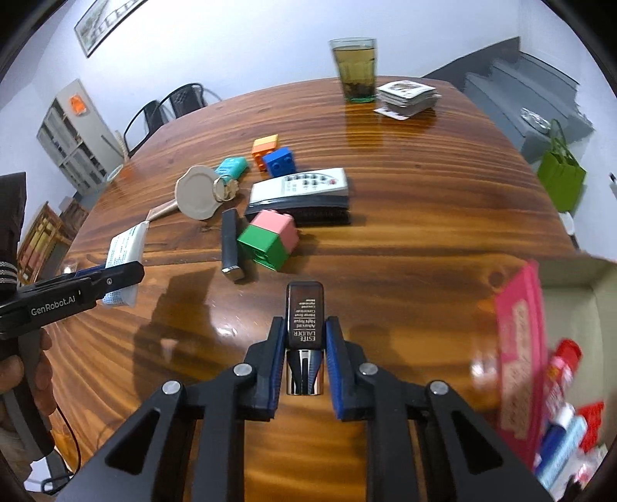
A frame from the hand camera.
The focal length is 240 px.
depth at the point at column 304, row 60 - 1264 millimeters
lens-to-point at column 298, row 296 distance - 119 millimeters
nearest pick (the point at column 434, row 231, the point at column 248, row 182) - the point at column 434, row 231
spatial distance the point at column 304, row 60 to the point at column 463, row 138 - 1660 millimeters
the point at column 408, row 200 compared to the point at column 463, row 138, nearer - the point at column 408, row 200
